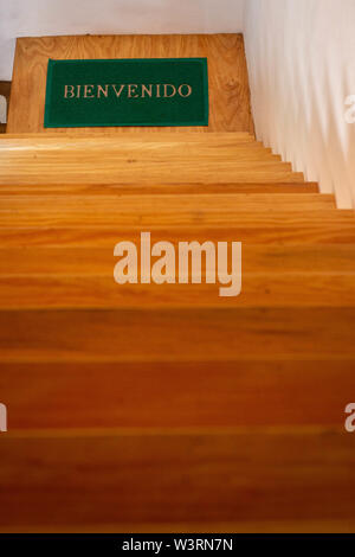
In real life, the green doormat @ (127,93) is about 0.6 meters long.
